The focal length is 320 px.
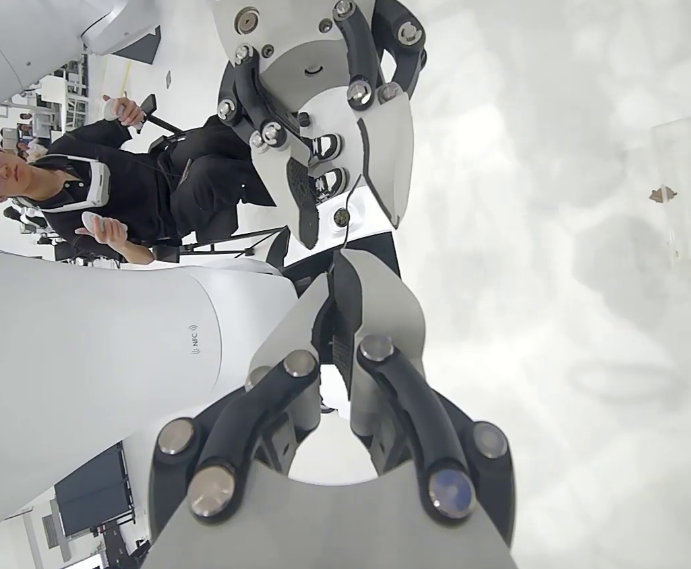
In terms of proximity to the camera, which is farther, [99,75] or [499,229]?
[99,75]

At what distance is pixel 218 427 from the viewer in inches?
2.69

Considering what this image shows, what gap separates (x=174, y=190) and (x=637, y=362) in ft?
4.015

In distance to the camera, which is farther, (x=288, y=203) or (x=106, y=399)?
(x=106, y=399)

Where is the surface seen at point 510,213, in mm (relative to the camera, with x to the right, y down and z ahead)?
(151, -61, 293)

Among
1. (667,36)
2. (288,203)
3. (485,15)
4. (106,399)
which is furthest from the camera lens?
(106,399)

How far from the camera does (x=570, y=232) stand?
25.9 cm

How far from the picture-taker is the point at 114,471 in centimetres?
284.0

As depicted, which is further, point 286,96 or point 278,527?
point 286,96

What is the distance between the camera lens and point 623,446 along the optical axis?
25.2cm

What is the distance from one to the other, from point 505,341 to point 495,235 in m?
0.102

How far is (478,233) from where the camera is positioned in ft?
1.043

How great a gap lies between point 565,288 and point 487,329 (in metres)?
0.084

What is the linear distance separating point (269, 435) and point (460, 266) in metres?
0.303

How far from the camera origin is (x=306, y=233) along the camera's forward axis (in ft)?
0.456

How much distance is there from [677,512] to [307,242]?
33.3 cm

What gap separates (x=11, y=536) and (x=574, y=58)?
536.9 cm

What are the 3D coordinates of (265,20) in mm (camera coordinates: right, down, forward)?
(-32, -102, 116)

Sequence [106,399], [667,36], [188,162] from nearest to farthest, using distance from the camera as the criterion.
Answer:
[667,36] → [106,399] → [188,162]

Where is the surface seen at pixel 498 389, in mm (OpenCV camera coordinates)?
(149, 106, 327)

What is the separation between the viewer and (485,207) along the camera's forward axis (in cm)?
30.9

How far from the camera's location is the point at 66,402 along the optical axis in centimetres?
29.2

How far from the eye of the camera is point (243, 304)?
1.581 feet
